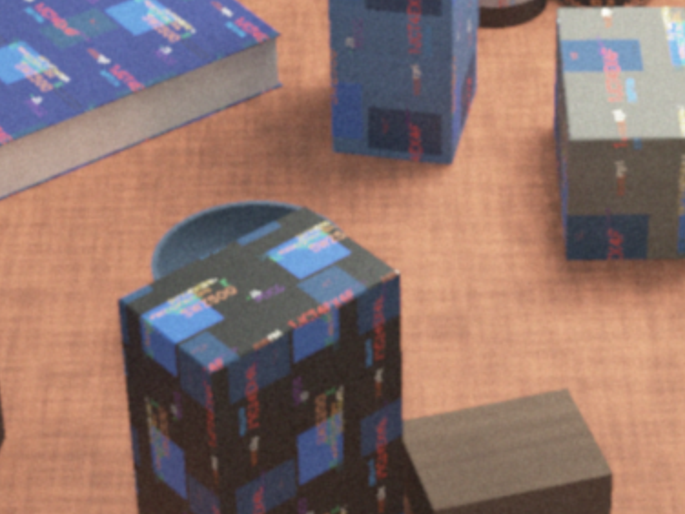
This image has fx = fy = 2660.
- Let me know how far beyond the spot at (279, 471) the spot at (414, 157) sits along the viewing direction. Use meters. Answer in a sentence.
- I'd say 0.33 metres.
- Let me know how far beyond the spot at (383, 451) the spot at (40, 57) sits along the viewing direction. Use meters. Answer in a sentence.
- I'd say 0.32 metres.
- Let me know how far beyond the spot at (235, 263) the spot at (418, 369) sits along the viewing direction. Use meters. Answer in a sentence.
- I'd say 0.20 metres.
